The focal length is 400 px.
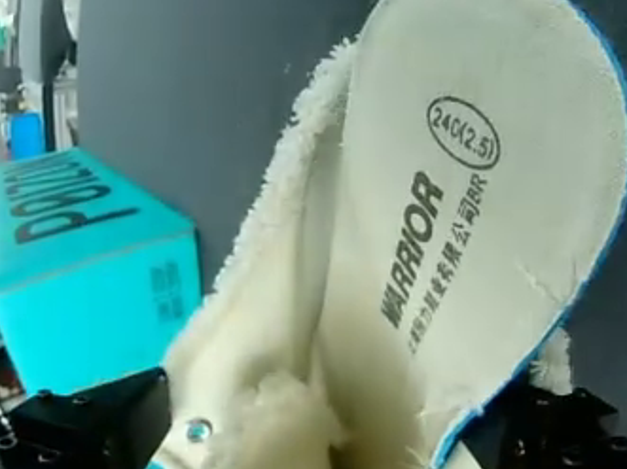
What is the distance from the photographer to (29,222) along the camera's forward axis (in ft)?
0.845

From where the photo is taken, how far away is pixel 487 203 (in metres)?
0.070

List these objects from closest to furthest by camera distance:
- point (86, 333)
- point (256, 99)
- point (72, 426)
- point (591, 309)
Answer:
point (72, 426) → point (591, 309) → point (256, 99) → point (86, 333)

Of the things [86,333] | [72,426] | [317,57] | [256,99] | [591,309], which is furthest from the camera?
[86,333]

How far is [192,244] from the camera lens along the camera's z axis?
27.8 cm

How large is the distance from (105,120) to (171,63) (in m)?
0.166

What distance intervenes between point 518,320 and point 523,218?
20mm

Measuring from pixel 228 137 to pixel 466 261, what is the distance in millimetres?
173

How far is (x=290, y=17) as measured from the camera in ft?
0.538

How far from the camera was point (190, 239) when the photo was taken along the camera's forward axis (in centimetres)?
27.6

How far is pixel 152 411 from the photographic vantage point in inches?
3.42

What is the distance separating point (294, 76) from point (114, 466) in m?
0.163

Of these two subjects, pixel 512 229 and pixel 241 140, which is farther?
pixel 241 140

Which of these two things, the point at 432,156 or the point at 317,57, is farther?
the point at 317,57

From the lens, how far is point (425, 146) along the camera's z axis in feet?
0.255

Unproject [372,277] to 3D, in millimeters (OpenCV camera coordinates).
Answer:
(14, 10, 96)

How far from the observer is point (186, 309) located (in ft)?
0.990

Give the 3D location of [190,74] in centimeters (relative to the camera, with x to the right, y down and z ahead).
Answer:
(-7.7, -10.1, 23.0)

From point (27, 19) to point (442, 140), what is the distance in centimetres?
127.6

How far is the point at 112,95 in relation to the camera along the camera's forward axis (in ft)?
1.101

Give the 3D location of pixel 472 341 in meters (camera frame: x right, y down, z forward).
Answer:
(0.033, 0.022, 0.076)

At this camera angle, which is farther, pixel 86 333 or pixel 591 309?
pixel 86 333
